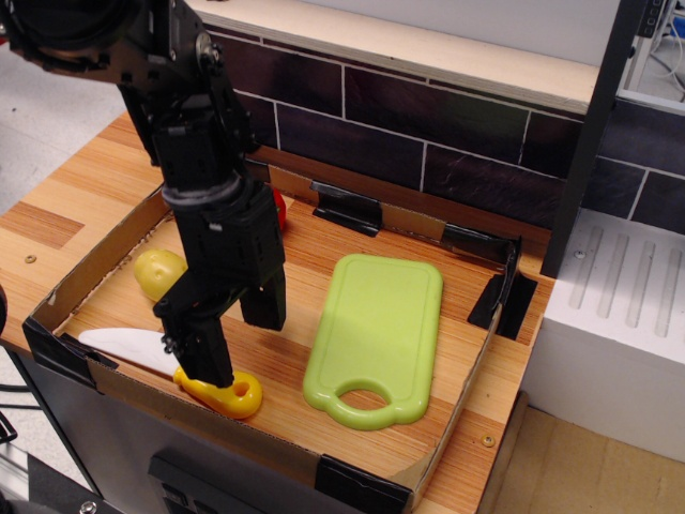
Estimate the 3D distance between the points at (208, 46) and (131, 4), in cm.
8.1
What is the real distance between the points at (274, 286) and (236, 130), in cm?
10.4
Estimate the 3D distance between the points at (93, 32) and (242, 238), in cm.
12.3
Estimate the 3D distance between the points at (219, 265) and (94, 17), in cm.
14.6
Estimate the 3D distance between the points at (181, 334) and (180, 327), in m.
0.006
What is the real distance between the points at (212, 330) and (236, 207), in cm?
6.8
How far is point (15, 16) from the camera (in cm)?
22.0
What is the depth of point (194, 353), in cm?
35.7
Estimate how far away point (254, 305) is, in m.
0.403
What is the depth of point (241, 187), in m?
0.325
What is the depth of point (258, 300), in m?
0.399
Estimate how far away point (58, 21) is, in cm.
21.7
